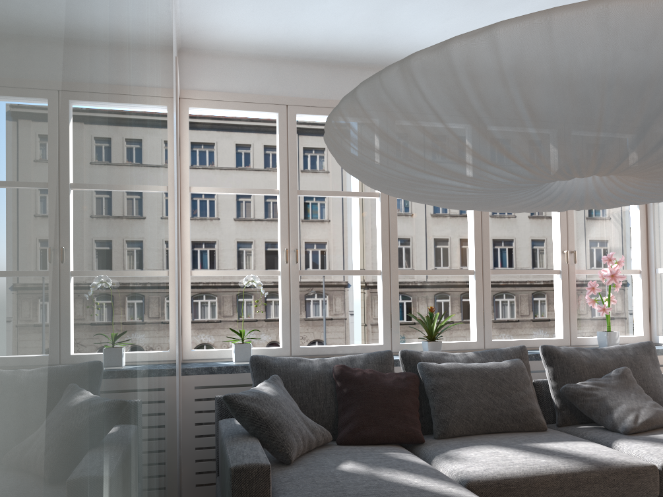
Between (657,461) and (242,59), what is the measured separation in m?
3.28

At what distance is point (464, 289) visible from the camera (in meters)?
52.3

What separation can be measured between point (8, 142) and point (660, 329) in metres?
17.6

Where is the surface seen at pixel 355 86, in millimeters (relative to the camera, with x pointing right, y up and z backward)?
(161, 1096, -4046)

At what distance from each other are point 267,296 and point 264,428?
56756mm

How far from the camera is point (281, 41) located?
3710 millimetres

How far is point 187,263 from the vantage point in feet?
12.0

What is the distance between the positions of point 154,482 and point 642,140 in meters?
1.22

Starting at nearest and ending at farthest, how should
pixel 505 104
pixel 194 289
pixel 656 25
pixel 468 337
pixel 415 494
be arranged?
pixel 656 25, pixel 505 104, pixel 415 494, pixel 468 337, pixel 194 289

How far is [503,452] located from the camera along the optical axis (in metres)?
2.69

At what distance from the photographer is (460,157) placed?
1.38m

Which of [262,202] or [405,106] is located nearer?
[405,106]

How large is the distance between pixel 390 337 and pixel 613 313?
49818 millimetres

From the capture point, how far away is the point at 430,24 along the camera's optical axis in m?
3.53

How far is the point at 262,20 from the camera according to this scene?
3.44 m

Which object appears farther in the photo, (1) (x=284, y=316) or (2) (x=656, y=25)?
(1) (x=284, y=316)

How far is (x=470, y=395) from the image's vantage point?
3112 mm

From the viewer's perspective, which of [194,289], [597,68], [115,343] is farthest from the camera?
[194,289]

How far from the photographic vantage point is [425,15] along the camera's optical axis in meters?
3.42

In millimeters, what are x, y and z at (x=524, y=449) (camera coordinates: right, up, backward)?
(927, -962, -2732)

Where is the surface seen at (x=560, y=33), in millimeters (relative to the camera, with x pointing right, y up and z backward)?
(393, 369, -1033)

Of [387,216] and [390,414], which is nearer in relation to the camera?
[390,414]

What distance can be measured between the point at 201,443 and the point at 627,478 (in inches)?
86.1
